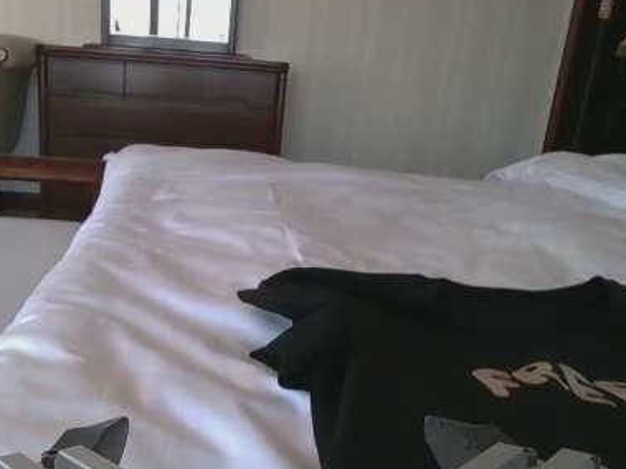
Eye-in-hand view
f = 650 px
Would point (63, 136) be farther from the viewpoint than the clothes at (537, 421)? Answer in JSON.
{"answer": true}
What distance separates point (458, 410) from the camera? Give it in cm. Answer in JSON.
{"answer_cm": 48.2}
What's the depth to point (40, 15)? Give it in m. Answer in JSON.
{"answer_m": 3.285}
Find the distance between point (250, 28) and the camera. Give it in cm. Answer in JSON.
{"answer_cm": 348.2}
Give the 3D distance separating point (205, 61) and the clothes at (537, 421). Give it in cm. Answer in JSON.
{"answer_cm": 278.9}
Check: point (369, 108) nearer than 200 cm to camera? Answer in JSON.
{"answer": false}
